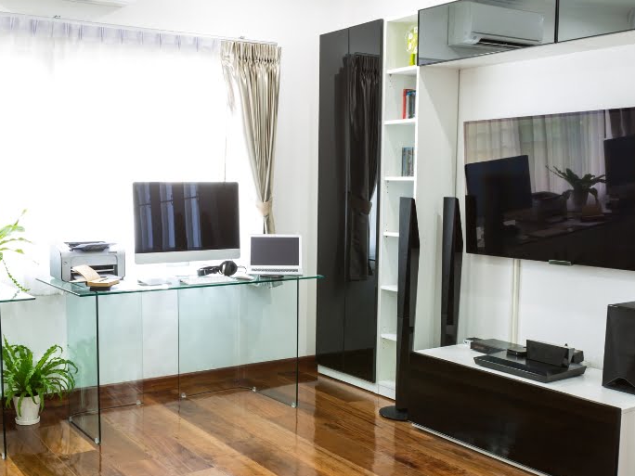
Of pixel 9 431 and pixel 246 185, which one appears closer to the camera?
pixel 9 431

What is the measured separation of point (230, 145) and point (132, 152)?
65 centimetres

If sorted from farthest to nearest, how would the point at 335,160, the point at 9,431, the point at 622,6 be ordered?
the point at 335,160 > the point at 9,431 > the point at 622,6

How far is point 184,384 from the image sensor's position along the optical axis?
4.74 m

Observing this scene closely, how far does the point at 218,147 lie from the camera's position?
16.3ft

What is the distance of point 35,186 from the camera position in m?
4.34

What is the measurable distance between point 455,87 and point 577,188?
1135mm

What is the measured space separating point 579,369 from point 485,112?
1535 mm

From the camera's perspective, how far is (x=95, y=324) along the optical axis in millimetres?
3949

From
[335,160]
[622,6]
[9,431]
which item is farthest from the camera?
[335,160]

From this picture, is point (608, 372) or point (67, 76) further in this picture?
point (67, 76)

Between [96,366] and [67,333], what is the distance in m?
0.52

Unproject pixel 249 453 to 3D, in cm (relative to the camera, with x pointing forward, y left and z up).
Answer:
(376, 33, -103)

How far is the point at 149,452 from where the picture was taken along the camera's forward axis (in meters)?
3.76

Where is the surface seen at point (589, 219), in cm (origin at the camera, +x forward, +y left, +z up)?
(374, -124, 8)

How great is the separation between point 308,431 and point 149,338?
1.24 metres

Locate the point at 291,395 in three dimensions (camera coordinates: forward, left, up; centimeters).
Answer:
(466, 16, -93)

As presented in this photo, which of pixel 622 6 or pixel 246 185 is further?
pixel 246 185

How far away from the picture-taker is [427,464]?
3.67m

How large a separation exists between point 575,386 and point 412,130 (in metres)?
1.89

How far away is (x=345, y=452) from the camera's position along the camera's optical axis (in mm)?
3812

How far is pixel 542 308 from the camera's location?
4.18 m

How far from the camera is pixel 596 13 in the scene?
3435 mm
